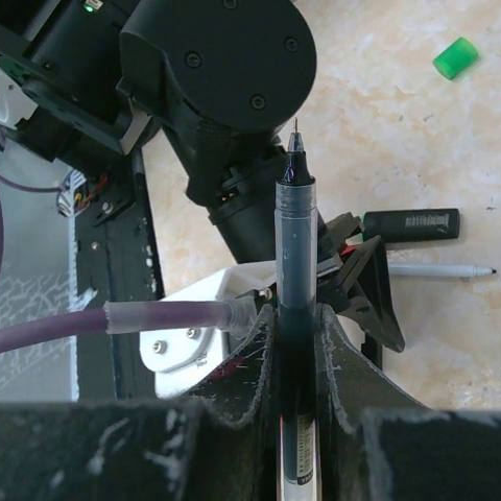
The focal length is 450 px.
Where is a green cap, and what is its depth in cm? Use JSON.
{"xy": [456, 57], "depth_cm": 38.9}
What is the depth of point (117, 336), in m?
0.472
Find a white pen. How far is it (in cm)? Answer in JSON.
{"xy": [475, 271], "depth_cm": 31.6}
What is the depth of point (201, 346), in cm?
17.1
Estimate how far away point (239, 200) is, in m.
0.238
